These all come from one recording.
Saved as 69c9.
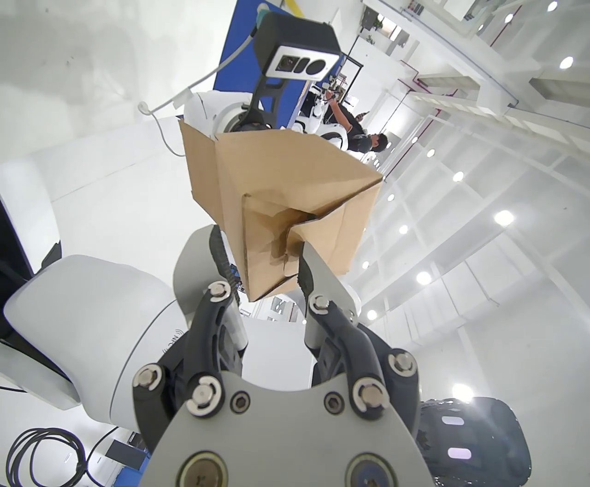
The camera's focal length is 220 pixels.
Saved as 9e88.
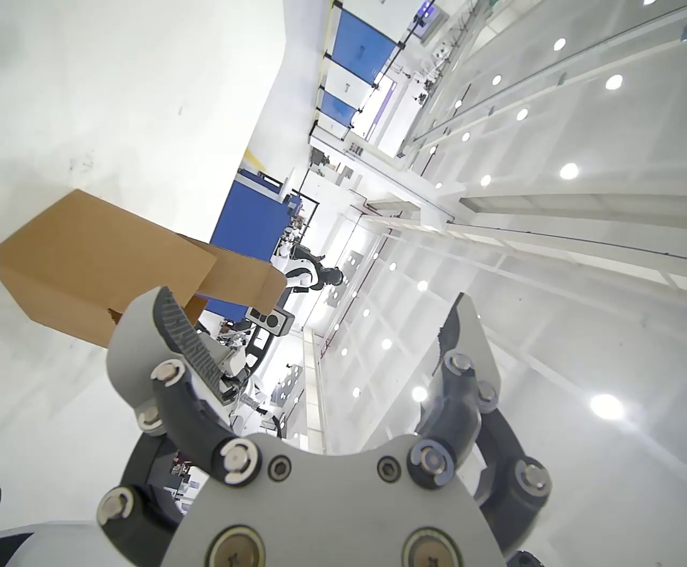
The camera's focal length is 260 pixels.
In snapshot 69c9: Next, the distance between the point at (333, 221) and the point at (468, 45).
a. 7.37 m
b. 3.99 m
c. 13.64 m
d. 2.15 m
a

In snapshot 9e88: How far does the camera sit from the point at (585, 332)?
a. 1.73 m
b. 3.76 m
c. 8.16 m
b

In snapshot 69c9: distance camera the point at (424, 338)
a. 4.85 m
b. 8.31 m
a

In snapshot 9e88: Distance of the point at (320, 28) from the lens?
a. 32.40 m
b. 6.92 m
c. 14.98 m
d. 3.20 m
d

